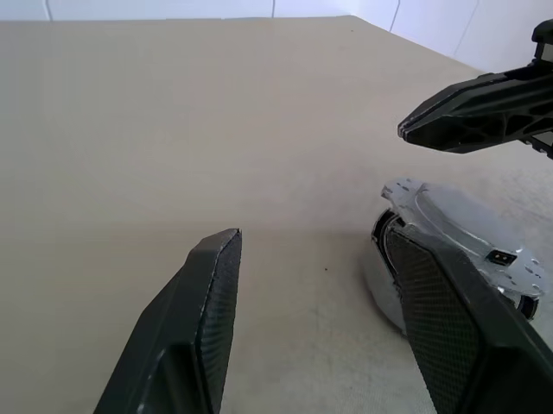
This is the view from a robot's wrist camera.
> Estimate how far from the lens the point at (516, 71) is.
0.155 m.
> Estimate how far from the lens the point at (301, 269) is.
0.210 m.
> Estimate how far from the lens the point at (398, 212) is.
0.174 m.
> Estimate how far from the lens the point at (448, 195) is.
0.173 m.
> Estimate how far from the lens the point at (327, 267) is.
0.213 m.
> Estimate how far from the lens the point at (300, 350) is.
0.172 m.
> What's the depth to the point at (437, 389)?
0.073 m.
